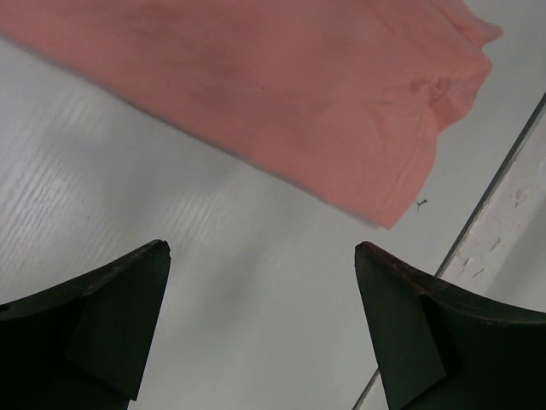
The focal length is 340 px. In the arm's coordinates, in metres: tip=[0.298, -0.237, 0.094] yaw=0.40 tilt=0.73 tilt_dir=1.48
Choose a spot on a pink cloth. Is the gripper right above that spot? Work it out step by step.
Pink cloth: pixel (336, 94)
Spot straight below the gripper: (218, 204)
Offset right in the picture ≈ 0.086 m
Offset up in the picture ≈ 0.071 m
Picture right, in the arm's axes = (cos(yaw), sin(yaw)) = (cos(0.40), sin(0.40)) = (0.921, 0.389)
Picture up, in the arm's axes = (-sin(yaw), cos(yaw)) = (-0.389, 0.921)
Move = offset right × picture right + offset up × picture up = 0.086 × (0.921, 0.389) + 0.071 × (-0.389, 0.921) = (0.052, 0.099) m
Goal = tip + move = (0.298, -0.237) + (0.052, 0.099) = (0.350, -0.138) m
Distance to move = √(0.052² + 0.099²) = 0.112 m
Lined up (within 0.02 m)? 0.112 ≥ 0.02, so no
